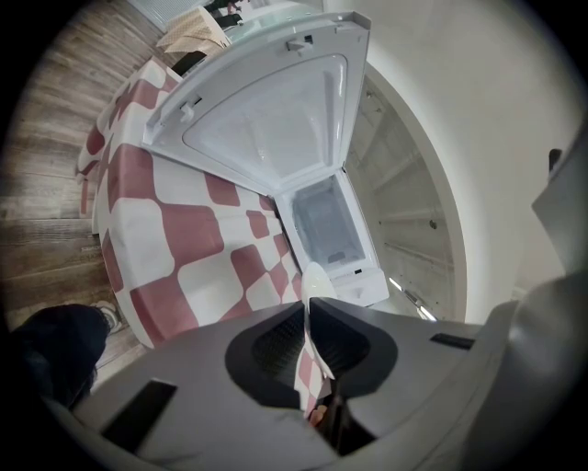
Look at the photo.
**Question:** From where the camera stands, is point (x=198, y=177) or point (x=222, y=118) closer?
A: point (x=198, y=177)
B: point (x=222, y=118)
**Answer:** B

**Question:** Distance of point (x=305, y=151) from camera < 300 mm?
A: No
B: Yes
**Answer:** B

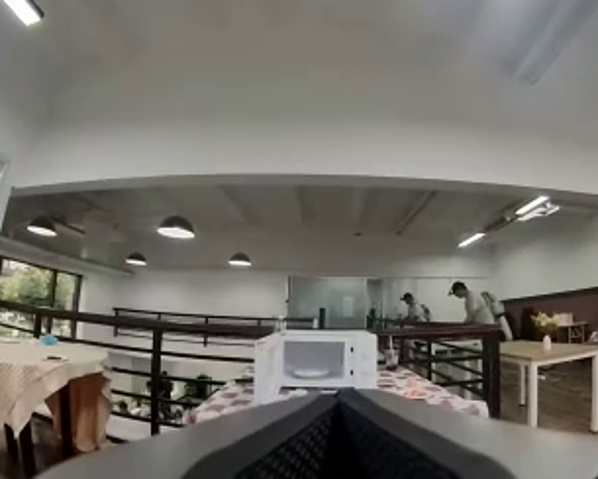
**Question:** From where the camera stands, is the microwave near (x=314, y=362) or point (x=530, y=256) closer?
A: the microwave near (x=314, y=362)
B: point (x=530, y=256)
**Answer:** A

**Question:** Distance of point (x=500, y=273) from camera < 2600 mm?
A: No
B: Yes
**Answer:** A

